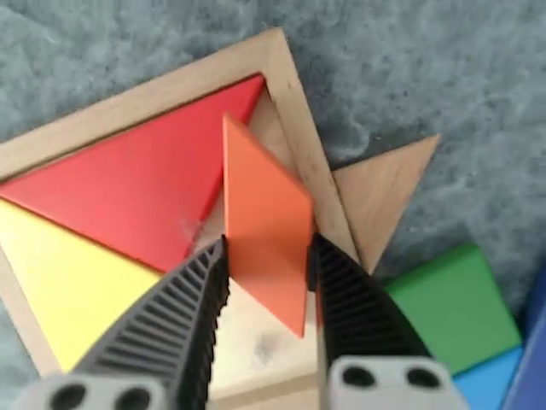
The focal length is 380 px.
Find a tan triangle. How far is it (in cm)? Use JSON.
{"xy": [380, 192], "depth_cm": 11.9}
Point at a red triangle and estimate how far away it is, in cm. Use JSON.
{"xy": [129, 192], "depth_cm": 12.5}
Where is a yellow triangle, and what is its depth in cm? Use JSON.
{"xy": [60, 283], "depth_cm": 13.1}
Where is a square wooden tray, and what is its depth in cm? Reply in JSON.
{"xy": [294, 85], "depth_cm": 11.7}
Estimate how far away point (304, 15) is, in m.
0.119
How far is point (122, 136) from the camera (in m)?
0.122
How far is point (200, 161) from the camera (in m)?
0.121
